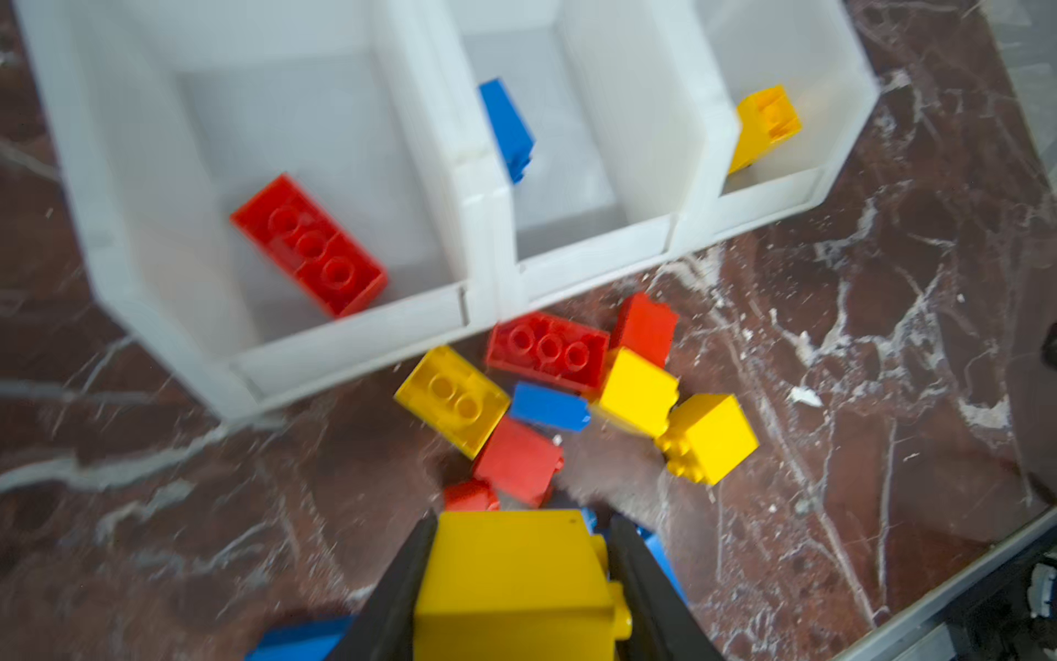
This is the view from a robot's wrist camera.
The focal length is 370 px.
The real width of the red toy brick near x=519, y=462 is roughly 3.9 centimetres.
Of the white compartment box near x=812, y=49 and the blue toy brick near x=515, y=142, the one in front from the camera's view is the blue toy brick.
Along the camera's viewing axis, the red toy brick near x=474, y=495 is 17.1 centimetres out.
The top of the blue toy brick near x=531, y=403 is 3.2 centimetres above the table.
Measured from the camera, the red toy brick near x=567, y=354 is 20.3 centimetres away.
